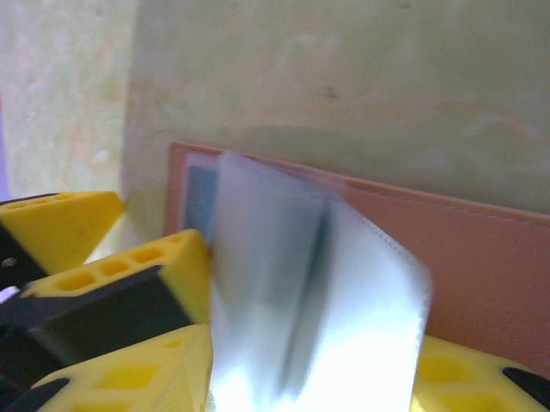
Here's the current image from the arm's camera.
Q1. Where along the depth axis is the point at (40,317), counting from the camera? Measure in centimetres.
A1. 8.7

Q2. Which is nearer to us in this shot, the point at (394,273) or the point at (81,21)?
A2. point at (394,273)

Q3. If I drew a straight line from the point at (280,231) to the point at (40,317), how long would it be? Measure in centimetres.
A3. 7.1

